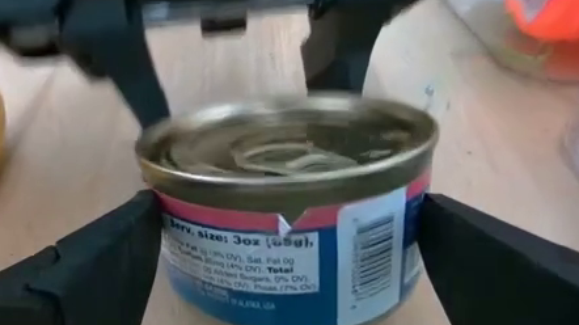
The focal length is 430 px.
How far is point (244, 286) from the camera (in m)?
0.096
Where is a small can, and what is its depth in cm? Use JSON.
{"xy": [290, 210], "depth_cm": 8.9}
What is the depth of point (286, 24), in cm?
26.6
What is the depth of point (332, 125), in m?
0.127
